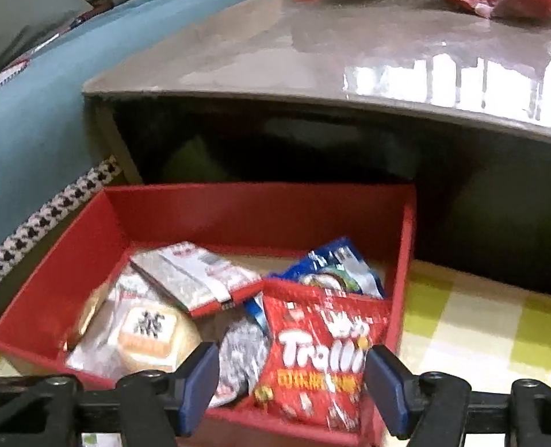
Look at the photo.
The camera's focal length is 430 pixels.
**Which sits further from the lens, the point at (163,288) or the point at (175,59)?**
point at (175,59)

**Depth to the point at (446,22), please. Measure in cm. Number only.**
34.9

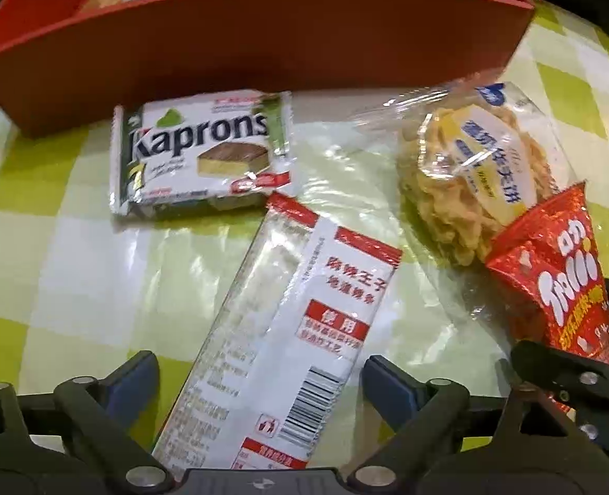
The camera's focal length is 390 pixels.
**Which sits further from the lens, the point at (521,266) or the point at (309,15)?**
point at (309,15)

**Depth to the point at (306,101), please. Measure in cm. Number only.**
19.6

